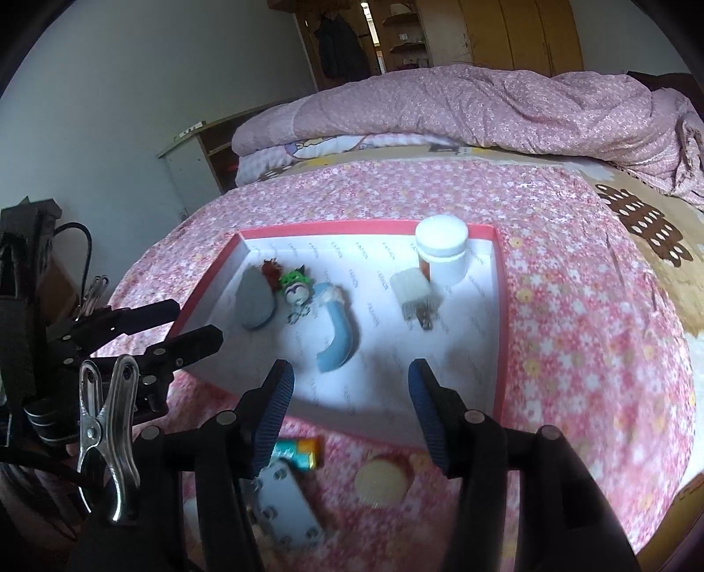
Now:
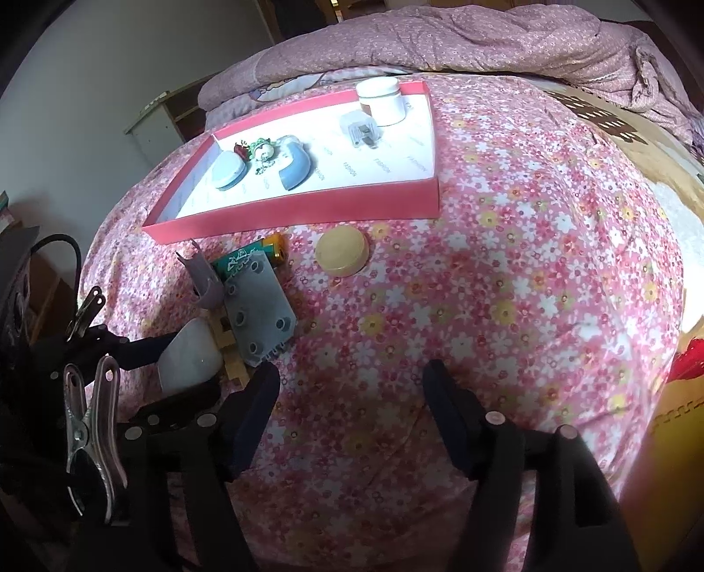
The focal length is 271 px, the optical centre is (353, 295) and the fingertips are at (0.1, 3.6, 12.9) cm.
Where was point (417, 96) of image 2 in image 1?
[485, 242]
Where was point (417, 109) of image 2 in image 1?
[481, 263]
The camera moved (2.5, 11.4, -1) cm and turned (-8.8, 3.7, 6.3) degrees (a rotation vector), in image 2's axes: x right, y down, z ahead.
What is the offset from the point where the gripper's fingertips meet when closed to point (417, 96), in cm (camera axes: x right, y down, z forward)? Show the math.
Match in image 1: (485, 242)
Lens distortion: too large to triangulate
Depth ≈ 21.4 cm
Right of the camera ≈ 6.6 cm
Down from the camera ≈ -20.3 cm
Offset = (right, down, depth) - fingertips = (6.6, -20.3, 21.4) - (0.1, 3.6, 12.9) = (6.5, -23.9, 8.5) cm
Between the fingers? no
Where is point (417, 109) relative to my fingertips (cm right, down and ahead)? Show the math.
Match in image 1: (481, 263)
Lens distortion: too large to triangulate
Depth ≈ 22.2 cm
Right of the camera ≈ 6.5 cm
Down from the camera ≈ -18.9 cm
Offset = (right, down, depth) - fingertips = (6.5, -18.9, 22.2) - (0.1, 3.6, 12.9) = (6.4, -22.5, 9.3) cm
Between the fingers? no
